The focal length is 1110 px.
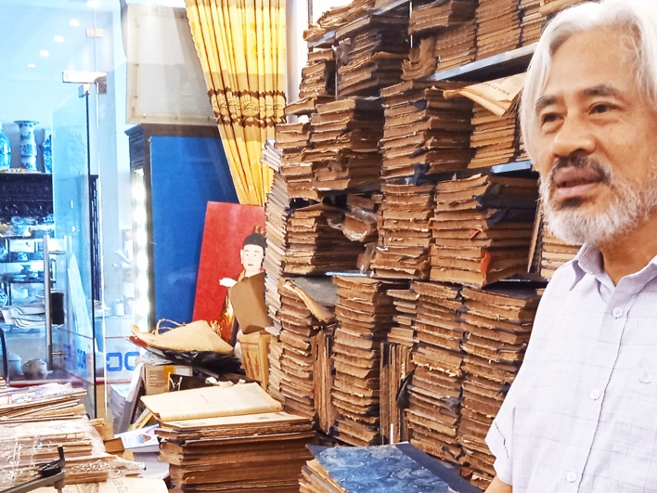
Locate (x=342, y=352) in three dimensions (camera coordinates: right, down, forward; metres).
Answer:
(0.06, 0.44, 4.53)

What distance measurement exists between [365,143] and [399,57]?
38cm

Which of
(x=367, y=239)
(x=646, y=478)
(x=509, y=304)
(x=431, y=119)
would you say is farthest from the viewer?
(x=367, y=239)

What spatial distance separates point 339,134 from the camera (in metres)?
4.74

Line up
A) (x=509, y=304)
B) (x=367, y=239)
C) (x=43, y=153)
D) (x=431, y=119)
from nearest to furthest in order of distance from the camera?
(x=509, y=304) < (x=431, y=119) < (x=367, y=239) < (x=43, y=153)

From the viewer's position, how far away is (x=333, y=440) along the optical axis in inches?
185

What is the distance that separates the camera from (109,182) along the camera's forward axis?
24.3ft

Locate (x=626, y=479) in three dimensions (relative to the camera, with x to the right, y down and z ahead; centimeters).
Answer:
(43, 34, 156)

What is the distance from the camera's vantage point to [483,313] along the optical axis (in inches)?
135

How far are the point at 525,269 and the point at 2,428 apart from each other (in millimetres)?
1931

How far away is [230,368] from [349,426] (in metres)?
1.61

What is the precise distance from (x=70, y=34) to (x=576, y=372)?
21.7 feet

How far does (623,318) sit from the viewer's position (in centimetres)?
167

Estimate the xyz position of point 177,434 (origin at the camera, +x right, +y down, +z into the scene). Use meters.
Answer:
(-0.59, 0.74, 4.32)

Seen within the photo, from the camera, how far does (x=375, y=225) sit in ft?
15.1

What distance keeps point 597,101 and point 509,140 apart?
1700 mm

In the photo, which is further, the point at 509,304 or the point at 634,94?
the point at 509,304

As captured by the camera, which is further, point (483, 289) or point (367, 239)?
point (367, 239)

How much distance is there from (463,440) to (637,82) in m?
2.03

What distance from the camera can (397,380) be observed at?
4.13m

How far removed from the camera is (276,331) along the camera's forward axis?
5.37 meters

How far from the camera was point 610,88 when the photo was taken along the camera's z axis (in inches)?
67.4
